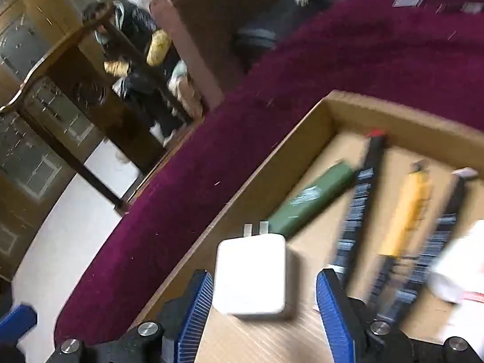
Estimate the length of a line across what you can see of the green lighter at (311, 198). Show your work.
True size ≈ 2.2 cm
Opposite edges: (303, 188), (322, 211)
Size in pixels = √((322 - 303)² + (211 - 188)²) = 30 px
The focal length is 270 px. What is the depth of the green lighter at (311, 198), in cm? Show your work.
Distance from the camera = focal length × true size / size in pixels = 270 × 2.2 / 30 = 19.8 cm
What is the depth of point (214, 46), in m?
1.102
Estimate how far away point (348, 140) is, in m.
0.222
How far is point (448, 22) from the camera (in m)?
0.272
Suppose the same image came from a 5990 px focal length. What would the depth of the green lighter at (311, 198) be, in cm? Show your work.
Distance from the camera = focal length × true size / size in pixels = 5990 × 2.2 / 30 = 439.3 cm
